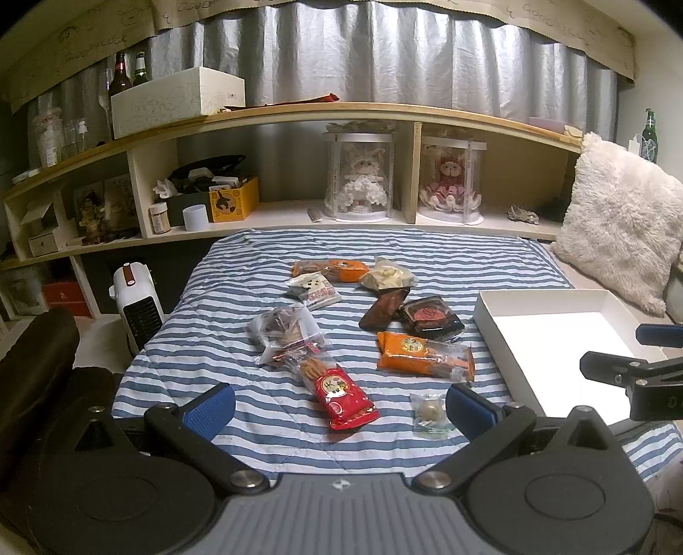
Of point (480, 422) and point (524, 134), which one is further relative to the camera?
point (524, 134)

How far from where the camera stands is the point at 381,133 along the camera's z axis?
2.388 ft

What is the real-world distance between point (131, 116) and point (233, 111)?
0.276 metres

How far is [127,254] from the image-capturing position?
0.823m

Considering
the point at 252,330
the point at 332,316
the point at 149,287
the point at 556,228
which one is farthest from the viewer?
the point at 556,228

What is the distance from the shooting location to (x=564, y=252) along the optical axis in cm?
69.6

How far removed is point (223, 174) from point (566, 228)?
0.970 meters

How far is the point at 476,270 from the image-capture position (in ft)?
2.028

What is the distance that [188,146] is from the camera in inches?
37.37

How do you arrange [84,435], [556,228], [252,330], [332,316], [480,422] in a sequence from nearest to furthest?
[84,435]
[480,422]
[252,330]
[332,316]
[556,228]

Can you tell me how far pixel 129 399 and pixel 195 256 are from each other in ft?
1.897

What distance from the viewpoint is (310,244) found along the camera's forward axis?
693 mm

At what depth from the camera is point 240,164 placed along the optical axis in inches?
39.12

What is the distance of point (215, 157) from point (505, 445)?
0.976 meters

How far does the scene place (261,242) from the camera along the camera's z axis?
0.692m

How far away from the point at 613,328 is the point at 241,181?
3.178 ft

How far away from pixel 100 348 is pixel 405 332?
89.3cm

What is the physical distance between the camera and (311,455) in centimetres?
28.4

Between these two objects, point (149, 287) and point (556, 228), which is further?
point (556, 228)

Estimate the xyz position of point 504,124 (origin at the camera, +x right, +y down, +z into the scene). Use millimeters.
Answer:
(391, -384, 643)

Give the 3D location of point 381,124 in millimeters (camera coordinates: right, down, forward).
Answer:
(100, -392, 746)

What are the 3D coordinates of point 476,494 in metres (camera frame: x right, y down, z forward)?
(0.027, 0.042, 0.049)

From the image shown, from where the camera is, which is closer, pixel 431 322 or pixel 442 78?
pixel 431 322
